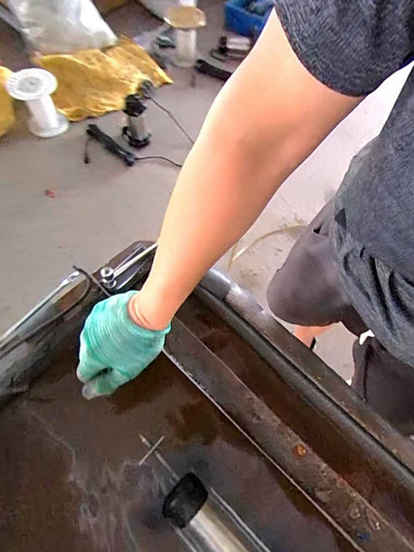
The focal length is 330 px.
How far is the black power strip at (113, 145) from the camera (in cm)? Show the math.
Edges: (83, 157), (136, 158)
True span ~ 27.4 cm
Span in pixels = sqrt((136 - 83)**2 + (158 - 157)**2) = 53 px
Depth = focal length * true span / span in pixels = 330 * 27.4 / 53 = 170.6 cm
